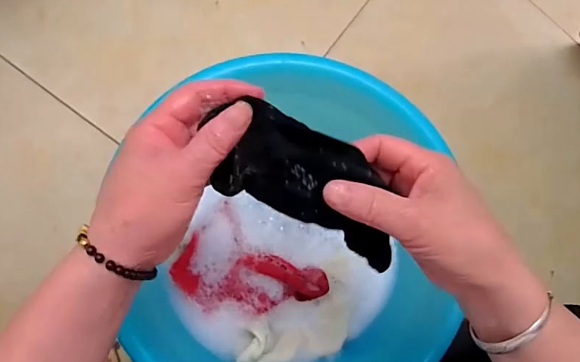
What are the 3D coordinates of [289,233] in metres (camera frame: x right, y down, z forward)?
(-0.001, 0.059, 0.512)

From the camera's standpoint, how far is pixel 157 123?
0.257 m

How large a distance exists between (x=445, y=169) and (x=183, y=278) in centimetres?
33.1

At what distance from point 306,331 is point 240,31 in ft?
1.871

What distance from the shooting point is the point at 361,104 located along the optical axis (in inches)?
17.11

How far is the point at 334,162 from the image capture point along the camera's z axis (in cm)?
25.7

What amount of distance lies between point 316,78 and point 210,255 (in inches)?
8.91

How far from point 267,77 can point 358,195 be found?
0.216 metres

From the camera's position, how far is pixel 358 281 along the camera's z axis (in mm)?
514

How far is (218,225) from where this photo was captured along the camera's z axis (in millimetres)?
508

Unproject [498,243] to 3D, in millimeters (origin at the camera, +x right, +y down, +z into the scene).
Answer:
(117, 33, 233)

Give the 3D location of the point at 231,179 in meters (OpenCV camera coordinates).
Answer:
(-0.034, -0.001, 0.264)

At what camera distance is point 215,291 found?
1.586 feet

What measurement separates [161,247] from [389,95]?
280 mm

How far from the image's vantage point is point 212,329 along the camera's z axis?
475mm

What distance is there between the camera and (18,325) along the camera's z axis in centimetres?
21.5

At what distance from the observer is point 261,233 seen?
51.1 cm

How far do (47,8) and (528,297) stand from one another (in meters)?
0.957
